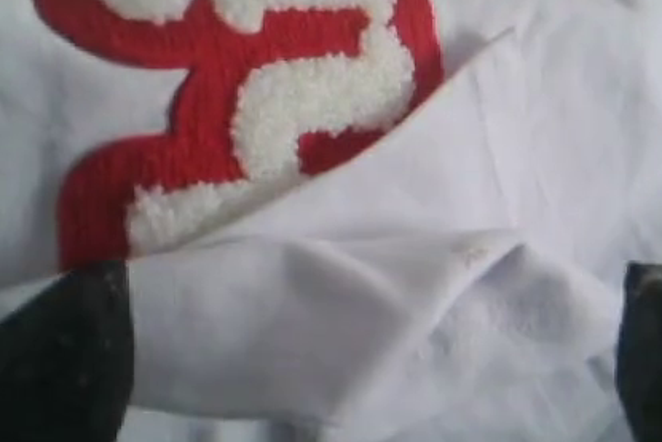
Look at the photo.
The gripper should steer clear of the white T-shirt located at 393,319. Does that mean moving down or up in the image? Up
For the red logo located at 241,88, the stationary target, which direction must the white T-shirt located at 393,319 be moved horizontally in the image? Left
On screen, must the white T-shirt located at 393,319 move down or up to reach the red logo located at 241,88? Up
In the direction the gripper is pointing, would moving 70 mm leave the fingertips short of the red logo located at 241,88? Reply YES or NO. NO
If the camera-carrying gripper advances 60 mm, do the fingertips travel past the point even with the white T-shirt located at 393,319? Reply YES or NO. YES
